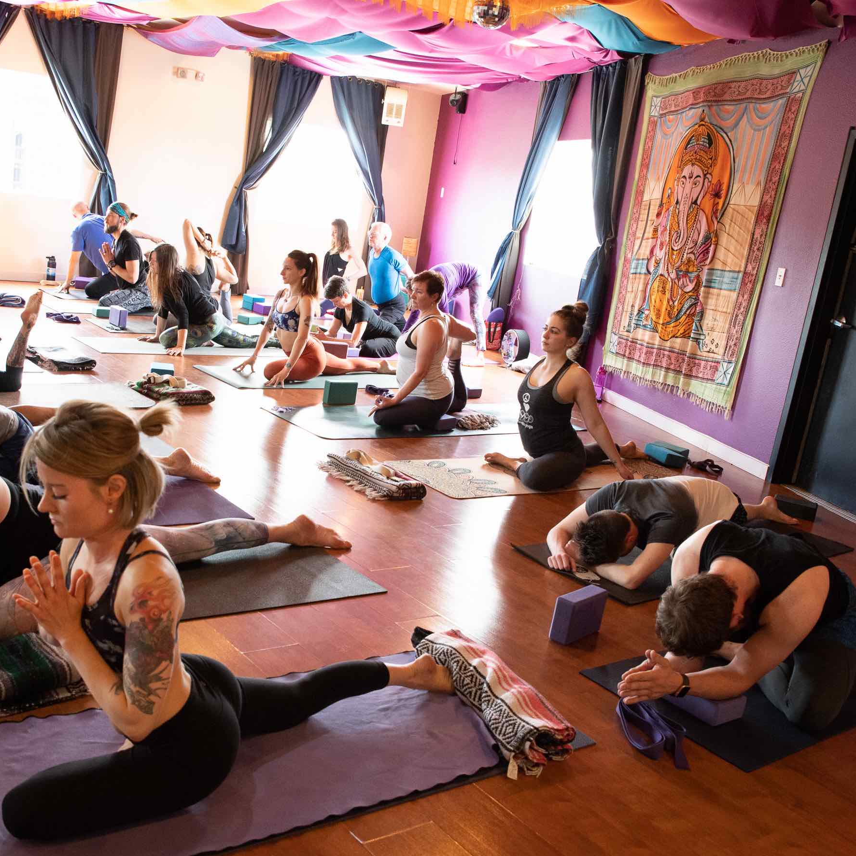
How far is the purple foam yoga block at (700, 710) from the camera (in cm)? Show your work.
Edge pixels: (664, 698), (746, 699)
Actual size ≈ 25.4 cm
Size in the image = √((746 - 664)² + (699 - 698)²) = 82 px
Focal length ≈ 960 px
Distance from the camera = focal length · actual size / size in the image = 960 · 25.4 / 82 = 297.4 cm
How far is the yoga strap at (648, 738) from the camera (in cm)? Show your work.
Edge pixels: (615, 709), (688, 764)
Actual size ≈ 26.7 cm
Size in the image = √((688 - 615)² + (764 - 709)²) = 91 px
Distance from the camera = focal length · actual size / size in the image = 960 · 26.7 / 91 = 281.7 cm
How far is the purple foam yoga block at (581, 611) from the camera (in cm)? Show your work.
Edge pixels: (576, 589), (576, 641)
Actual size ≈ 18.1 cm
Size in the image = 641 - 589 = 52 px
Distance from the camera = focal length · actual size / size in the image = 960 · 18.1 / 52 = 334.2 cm
